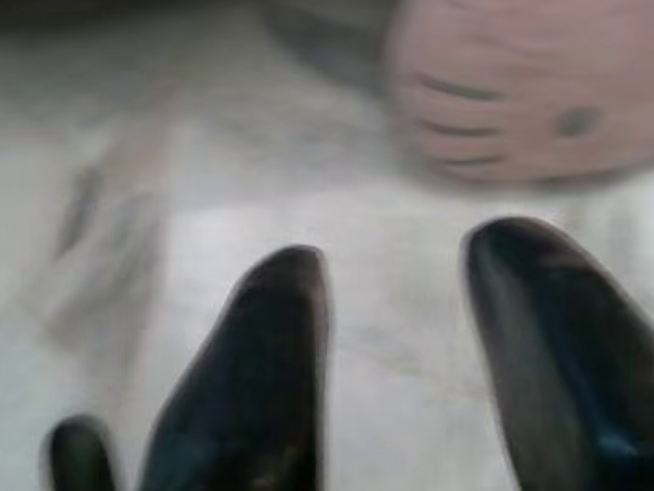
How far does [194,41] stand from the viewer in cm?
80.0

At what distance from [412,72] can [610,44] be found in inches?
5.68

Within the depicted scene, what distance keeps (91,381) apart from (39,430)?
7.3 cm

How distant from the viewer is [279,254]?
0.297 ft

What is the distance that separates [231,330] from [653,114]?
542 mm

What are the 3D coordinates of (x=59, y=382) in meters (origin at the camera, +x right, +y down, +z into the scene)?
(-0.278, 0.142, 0.675)

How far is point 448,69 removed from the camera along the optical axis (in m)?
0.494

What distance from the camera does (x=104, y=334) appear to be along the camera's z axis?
680 millimetres

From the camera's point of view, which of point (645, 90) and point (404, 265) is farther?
point (404, 265)

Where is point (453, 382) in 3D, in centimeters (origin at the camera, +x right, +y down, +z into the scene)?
(12.0, 13.2, 63.4)

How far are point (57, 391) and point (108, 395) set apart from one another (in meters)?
0.057

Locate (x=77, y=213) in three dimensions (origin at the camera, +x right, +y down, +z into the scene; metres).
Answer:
(-0.284, -0.036, 0.739)

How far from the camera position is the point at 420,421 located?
24.81 inches

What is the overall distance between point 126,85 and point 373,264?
1.249ft

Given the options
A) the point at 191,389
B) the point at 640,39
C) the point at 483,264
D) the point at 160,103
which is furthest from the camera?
the point at 160,103

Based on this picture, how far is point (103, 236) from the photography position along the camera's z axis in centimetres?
72.1

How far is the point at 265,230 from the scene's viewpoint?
0.692m

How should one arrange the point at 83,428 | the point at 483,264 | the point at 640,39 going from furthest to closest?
the point at 83,428 > the point at 640,39 > the point at 483,264

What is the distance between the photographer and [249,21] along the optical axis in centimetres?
80.1

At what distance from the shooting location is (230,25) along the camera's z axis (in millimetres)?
802

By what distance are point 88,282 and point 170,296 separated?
0.320ft

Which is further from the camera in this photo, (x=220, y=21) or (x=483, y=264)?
(x=220, y=21)

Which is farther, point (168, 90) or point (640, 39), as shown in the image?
point (168, 90)
